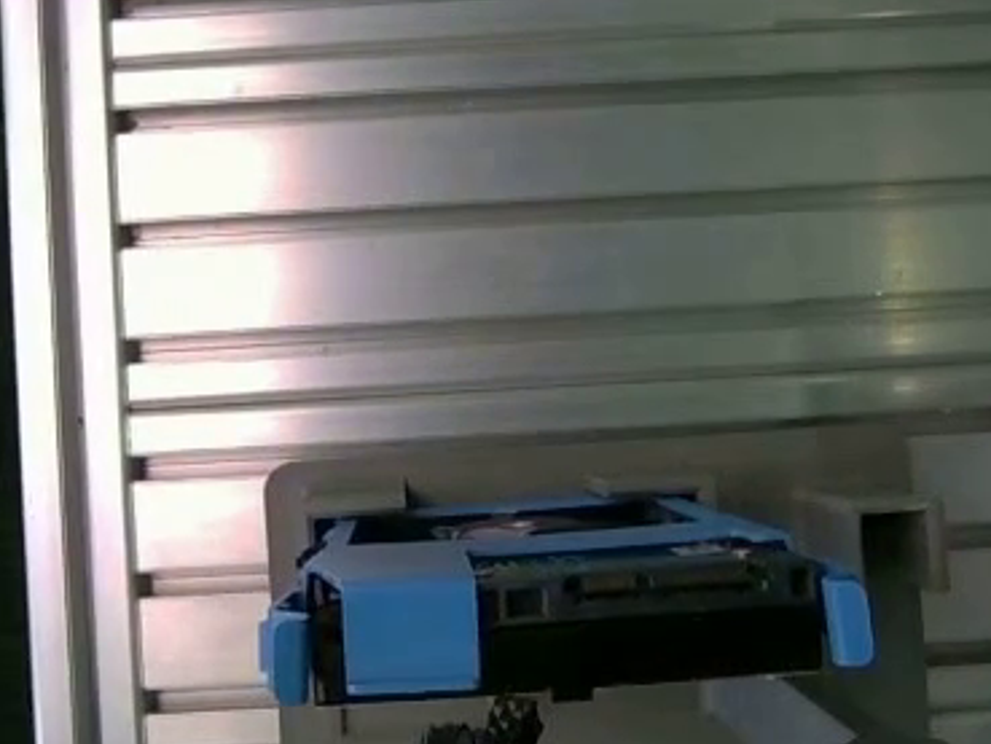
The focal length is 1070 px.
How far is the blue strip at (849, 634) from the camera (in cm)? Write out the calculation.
Physical size ≈ 1.7 cm
Opposite edges: (843, 577), (853, 667)
Size in the image = sqrt((853 - 843)^2 + (667 - 577)^2) = 91 px
Depth = focal length * physical size / size in the image = 1070 * 1.7 / 91 = 20.0 cm
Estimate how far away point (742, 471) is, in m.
0.353
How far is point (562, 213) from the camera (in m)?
0.360
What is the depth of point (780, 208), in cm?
36.0
